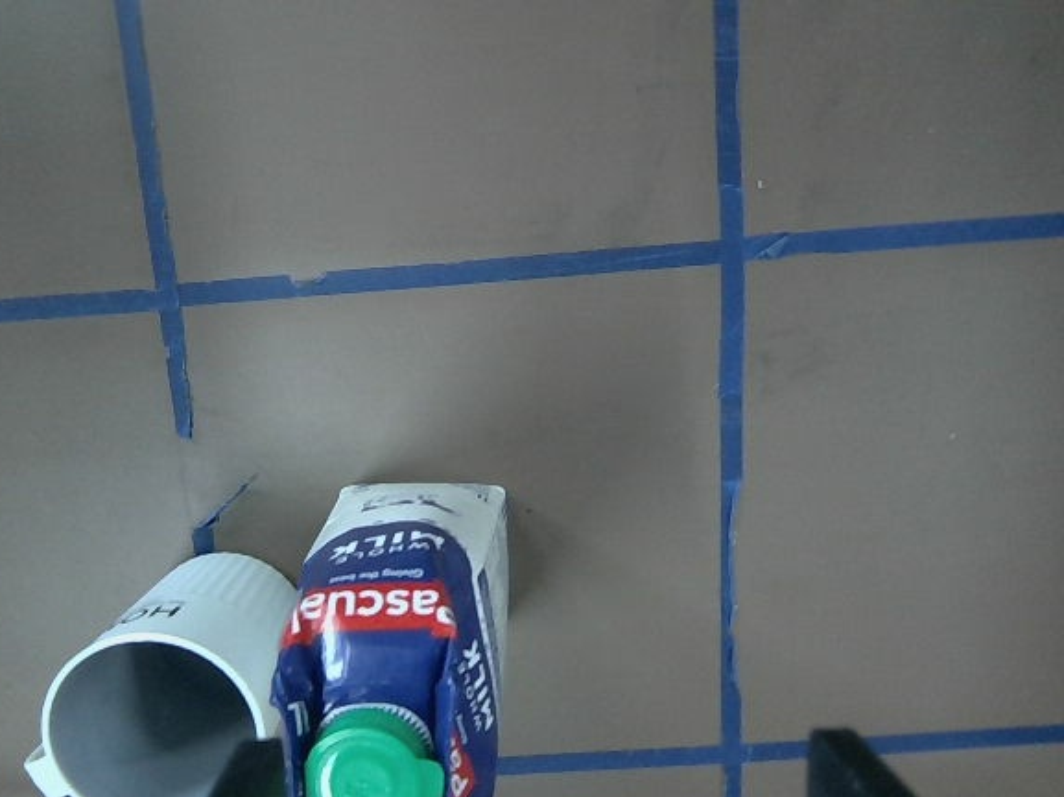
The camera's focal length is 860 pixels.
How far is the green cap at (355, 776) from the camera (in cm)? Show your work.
Actual span ~ 3.3 cm
Edges: (307, 776), (443, 776)
Apparent span = 443 - 307 = 136 px
Depth = focal length * actual span / apparent span = 860 * 3.3 / 136 = 20.9 cm
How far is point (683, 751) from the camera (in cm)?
41.7
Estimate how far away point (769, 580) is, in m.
0.40
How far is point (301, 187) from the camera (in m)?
0.36
